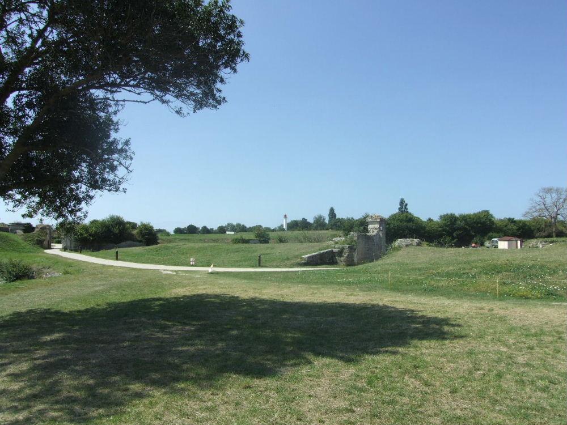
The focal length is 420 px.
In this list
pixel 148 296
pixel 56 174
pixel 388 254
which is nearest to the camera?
pixel 56 174

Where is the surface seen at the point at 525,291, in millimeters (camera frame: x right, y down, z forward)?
(6989, 2286, 12234)

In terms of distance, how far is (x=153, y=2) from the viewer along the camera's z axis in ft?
29.2

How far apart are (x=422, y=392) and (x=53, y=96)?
29.1ft

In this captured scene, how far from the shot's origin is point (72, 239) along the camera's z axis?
4300 cm

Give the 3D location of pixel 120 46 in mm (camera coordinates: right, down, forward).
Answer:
(-3445, -3505, 8945)

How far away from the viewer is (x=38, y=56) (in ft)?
30.1

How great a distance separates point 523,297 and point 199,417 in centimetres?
1064

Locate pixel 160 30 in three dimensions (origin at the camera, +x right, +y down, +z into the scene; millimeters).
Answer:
(-2658, -3946, 9164)

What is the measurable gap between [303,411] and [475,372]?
7.41 feet

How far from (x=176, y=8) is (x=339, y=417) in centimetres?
899

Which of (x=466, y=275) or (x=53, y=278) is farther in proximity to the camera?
(x=53, y=278)

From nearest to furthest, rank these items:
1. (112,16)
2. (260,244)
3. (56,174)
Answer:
(112,16) < (56,174) < (260,244)

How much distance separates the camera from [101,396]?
4.64 metres

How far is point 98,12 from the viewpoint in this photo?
8.64 meters

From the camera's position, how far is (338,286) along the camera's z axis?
14797 millimetres

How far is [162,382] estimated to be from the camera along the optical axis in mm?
5066

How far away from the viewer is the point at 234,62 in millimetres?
10414

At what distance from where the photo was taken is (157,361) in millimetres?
5887

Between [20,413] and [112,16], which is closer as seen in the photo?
[20,413]

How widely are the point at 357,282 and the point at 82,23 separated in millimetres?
11966

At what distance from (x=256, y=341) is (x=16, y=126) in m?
7.97

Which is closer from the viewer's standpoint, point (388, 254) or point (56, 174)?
point (56, 174)
